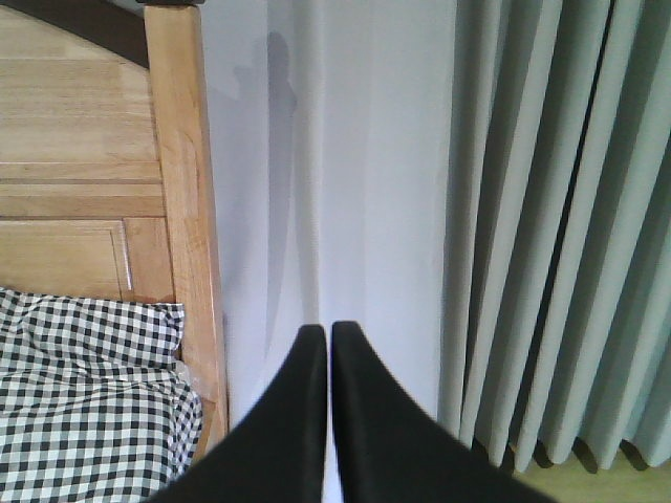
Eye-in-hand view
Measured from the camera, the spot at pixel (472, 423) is 119.6 centimetres away.
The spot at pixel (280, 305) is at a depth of 94.9 centimetres.
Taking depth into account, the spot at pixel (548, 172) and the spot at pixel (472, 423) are 59.8 centimetres apart.
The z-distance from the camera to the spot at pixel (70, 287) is 82.1 centimetres.
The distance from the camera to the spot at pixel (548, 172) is 98.5 centimetres.
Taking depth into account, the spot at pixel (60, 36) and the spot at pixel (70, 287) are 37.4 centimetres apart.
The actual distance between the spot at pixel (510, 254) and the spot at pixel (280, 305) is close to 46.8 centimetres.
